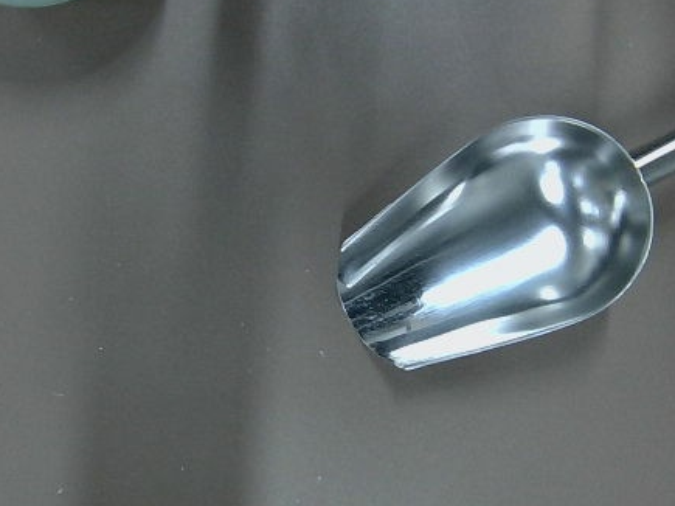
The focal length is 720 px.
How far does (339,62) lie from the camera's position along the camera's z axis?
0.38 meters

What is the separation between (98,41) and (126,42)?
15mm

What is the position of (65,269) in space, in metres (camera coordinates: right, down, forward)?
(-0.142, 0.008, 0.368)

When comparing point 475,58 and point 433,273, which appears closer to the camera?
point 433,273

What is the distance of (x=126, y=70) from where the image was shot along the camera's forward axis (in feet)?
1.24

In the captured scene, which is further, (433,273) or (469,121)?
(469,121)

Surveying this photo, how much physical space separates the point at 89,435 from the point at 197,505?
2.63 inches

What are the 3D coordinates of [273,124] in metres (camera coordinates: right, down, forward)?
(-0.033, -0.067, 0.377)

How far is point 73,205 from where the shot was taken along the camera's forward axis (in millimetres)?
372

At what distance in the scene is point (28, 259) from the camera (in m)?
0.37

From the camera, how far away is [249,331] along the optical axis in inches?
14.45

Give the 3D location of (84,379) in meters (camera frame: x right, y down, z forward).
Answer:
(-0.131, 0.066, 0.363)

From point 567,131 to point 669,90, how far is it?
0.08 m

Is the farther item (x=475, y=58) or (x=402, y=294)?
(x=475, y=58)

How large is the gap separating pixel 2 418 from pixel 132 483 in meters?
0.08

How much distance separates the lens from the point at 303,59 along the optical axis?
14.98 inches

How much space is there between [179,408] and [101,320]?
6.1 cm

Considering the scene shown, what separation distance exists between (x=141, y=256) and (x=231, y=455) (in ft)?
0.37

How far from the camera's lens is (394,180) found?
375mm

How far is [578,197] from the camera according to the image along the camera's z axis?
1.143 feet

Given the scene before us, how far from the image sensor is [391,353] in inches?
14.17
